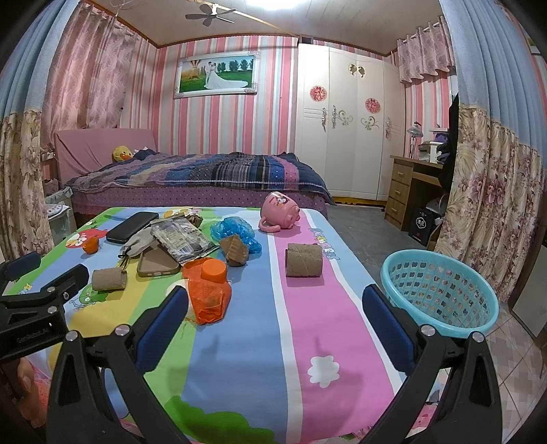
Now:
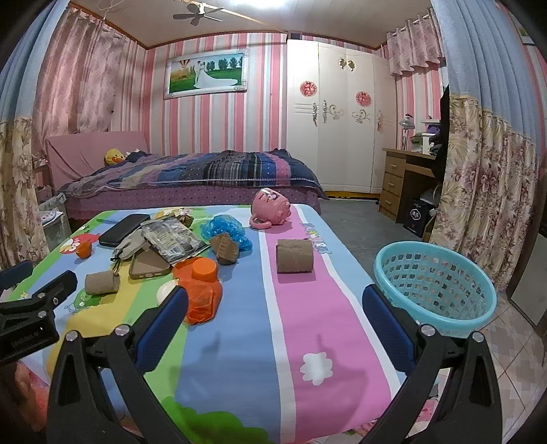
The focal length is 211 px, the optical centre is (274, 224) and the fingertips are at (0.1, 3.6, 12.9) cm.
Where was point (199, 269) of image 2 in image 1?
[209, 270]
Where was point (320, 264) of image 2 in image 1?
[329, 269]
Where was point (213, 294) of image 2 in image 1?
[223, 296]
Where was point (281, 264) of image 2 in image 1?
[290, 268]
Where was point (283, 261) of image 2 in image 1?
[292, 265]
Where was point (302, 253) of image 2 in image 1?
[312, 258]
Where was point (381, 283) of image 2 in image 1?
[386, 289]
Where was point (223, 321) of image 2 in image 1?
[232, 322]
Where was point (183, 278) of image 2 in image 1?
[192, 278]
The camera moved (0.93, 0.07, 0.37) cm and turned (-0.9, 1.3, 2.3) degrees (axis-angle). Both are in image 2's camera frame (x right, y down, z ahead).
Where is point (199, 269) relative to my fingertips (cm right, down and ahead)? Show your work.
In image 1: (209, 270)
Lens distortion: small
Without the rotation = (209, 270) rotated by (0.9, -1.3, -2.3) degrees = (206, 270)
Parallax in x = 206 - 199 = 7 px, too small to triangulate
Depth ≈ 29.3 cm
Right of the camera ≈ -11.1 cm
Down from the camera ≈ 6.7 cm
Offset = (right, down, depth) - fingertips = (-11.1, 6.7, 29.3) - (0.1, 3.6, 12.9) = (-11.2, 3.1, 16.4) cm
Would the fingertips close on that exact spot? no
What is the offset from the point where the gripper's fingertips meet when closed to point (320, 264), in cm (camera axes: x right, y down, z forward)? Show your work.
In image 1: (329, 269)
Lens distortion: small
Without the rotation = (329, 269) rotated by (0.9, -1.3, -2.3) degrees = (325, 263)
Parallax in x = 325 - 320 = 5 px, too small to triangulate
Depth ≈ 34.4 cm
Right of the camera ≈ 7.8 cm
Down from the camera ≈ 6.8 cm
Offset = (right, down, depth) - fingertips = (7.8, 6.8, 34.4) - (0.1, 3.6, 12.9) = (7.7, 3.2, 21.5) cm
Would the fingertips close on that exact spot? no
